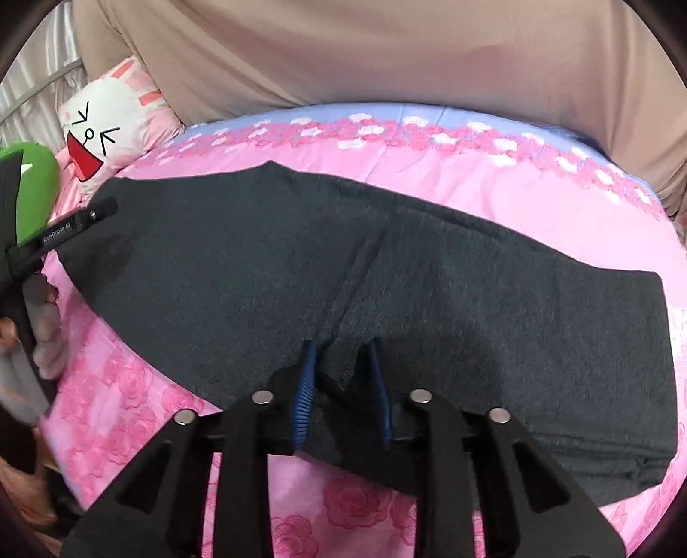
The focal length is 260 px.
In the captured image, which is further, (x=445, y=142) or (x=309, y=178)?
(x=445, y=142)

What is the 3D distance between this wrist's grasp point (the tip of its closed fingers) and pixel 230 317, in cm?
6.9

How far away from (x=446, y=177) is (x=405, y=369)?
210 millimetres

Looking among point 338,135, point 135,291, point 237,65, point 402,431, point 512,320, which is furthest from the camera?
point 237,65

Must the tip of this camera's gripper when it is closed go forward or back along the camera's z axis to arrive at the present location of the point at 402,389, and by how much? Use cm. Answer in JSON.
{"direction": "back", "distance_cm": 4.9}

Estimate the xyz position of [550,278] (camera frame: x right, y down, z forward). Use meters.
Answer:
(0.135, -0.001, 0.131)

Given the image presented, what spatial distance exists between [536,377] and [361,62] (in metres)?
0.458

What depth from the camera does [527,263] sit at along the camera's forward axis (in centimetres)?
14.1

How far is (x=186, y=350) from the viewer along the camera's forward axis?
13.3 cm

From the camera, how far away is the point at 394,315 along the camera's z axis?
13.1 cm

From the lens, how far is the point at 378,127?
333 mm

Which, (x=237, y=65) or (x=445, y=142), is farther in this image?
(x=237, y=65)

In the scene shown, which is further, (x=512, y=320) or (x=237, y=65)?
(x=237, y=65)

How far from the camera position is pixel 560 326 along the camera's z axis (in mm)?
111

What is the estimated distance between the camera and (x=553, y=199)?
0.200m

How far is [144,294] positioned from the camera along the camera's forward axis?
16.3 centimetres

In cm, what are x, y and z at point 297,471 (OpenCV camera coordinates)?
(-2.0, 8.8, 9.7)

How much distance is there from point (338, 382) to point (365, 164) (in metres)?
0.227

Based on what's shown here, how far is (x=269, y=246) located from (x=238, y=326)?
63mm

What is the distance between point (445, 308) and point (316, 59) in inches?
17.55

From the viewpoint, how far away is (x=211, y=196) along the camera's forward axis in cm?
23.3

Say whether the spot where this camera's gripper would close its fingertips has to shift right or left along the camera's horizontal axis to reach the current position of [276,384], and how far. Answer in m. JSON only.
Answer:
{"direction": "left", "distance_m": 0.024}

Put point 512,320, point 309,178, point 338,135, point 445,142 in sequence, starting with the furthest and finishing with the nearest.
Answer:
point 338,135
point 445,142
point 309,178
point 512,320

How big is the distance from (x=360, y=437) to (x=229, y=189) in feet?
0.785

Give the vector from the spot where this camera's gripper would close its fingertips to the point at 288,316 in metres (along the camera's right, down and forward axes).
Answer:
(-0.030, -0.017, 0.011)

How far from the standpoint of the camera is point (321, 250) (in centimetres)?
16.7

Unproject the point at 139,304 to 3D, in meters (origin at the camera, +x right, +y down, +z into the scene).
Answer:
(-0.155, 0.019, 0.158)
